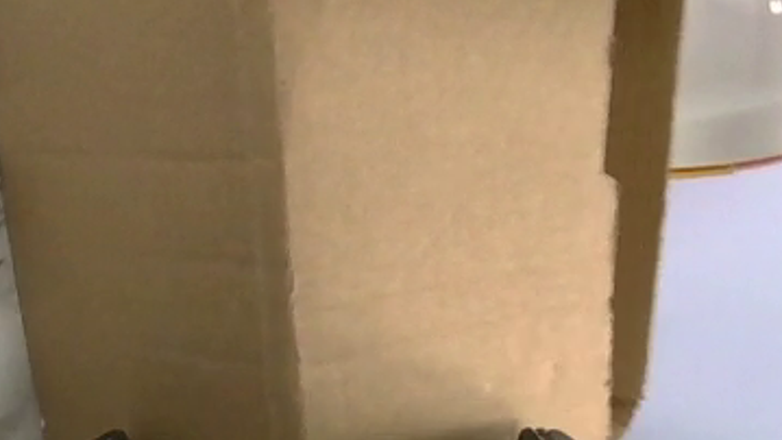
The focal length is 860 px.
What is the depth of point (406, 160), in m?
0.123
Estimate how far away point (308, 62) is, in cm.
11.0
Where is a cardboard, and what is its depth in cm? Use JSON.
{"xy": [297, 46], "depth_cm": 10.8}
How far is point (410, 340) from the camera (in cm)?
13.0
